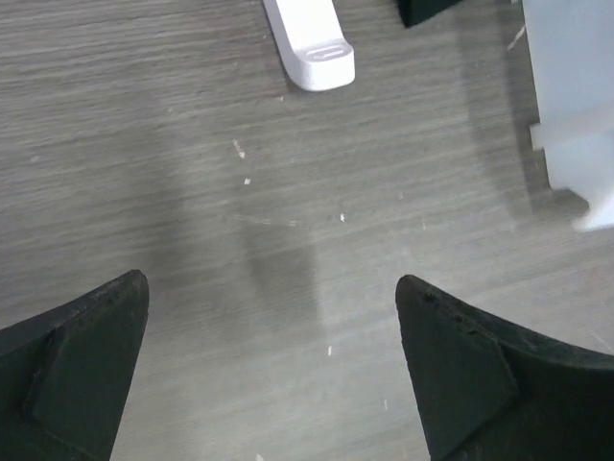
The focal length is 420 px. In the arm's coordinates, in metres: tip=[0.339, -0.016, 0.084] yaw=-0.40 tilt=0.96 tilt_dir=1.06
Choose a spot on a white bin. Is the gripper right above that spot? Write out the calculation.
White bin: pixel (604, 42)
Going straight down, the gripper lands at: (251, 277)
Offset right in the picture ≈ 0.164 m
Offset up in the picture ≈ 0.113 m
Picture right, in the arm's axes = (cos(yaw), sin(yaw)) = (cos(-0.40), sin(-0.40)) = (0.921, -0.389)
Picture up, in the arm's axes = (-sin(yaw), cos(yaw)) = (0.389, 0.921)
Move = offset right × picture right + offset up × picture up = 0.164 × (0.921, -0.389) + 0.113 × (0.389, 0.921) = (0.195, 0.040) m
Target = tip + move = (0.339, -0.016) + (0.195, 0.040) = (0.534, 0.024) m
Length of the move = √(0.195² + 0.040²) = 0.199 m
Lined up (within 0.02 m)? 0.199 ≥ 0.02, so no
